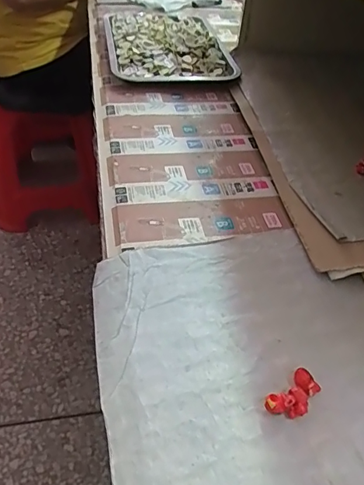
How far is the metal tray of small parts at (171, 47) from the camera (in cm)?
81.5
